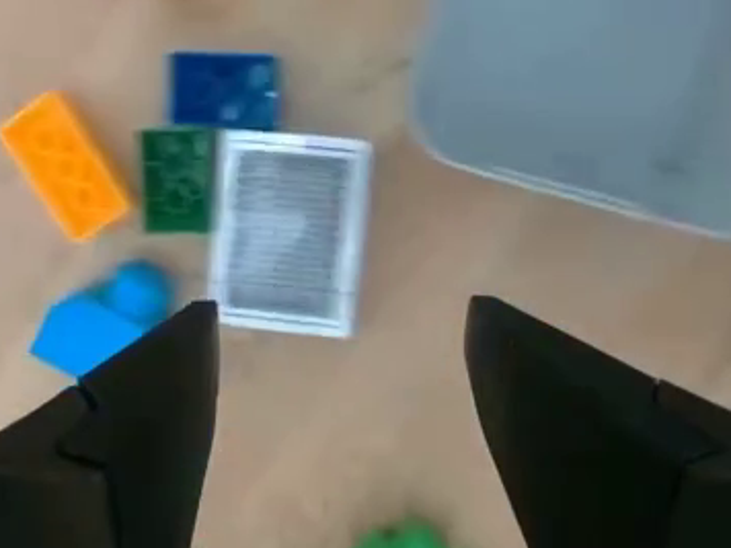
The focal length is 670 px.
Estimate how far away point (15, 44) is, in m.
0.315
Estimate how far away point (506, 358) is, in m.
0.090
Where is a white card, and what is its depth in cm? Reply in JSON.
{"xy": [288, 226], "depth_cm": 30.0}
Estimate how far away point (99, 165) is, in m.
0.310
